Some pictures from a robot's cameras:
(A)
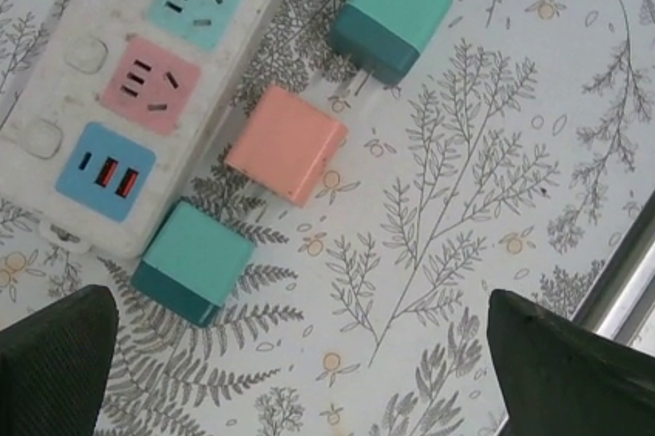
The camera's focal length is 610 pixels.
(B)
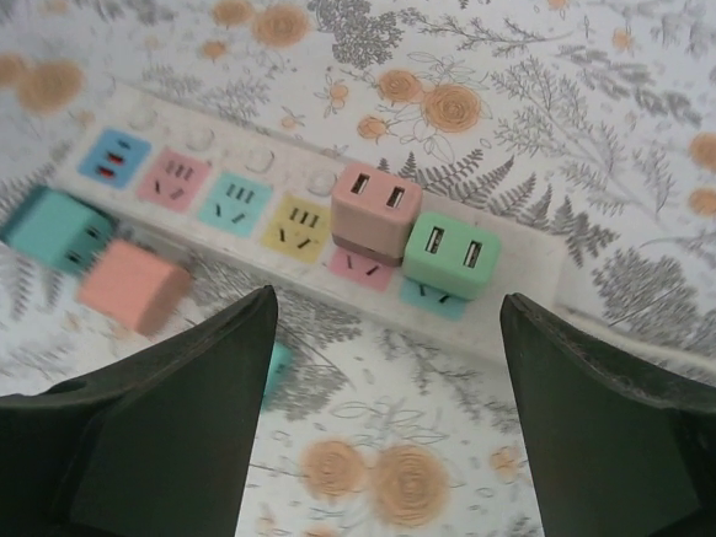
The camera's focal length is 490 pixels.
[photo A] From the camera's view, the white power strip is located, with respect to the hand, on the left.
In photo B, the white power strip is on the right.
